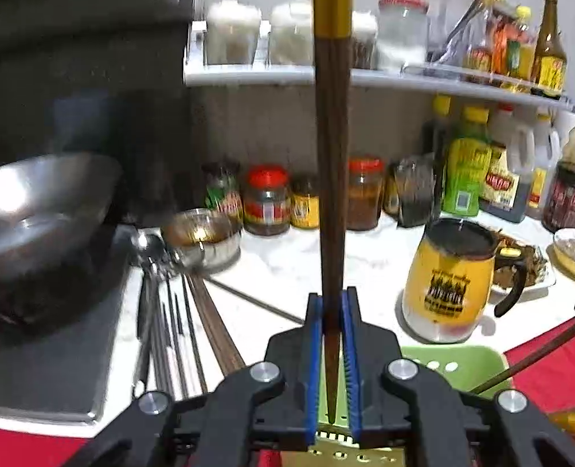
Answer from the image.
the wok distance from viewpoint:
46.7 cm
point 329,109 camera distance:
6.3 cm
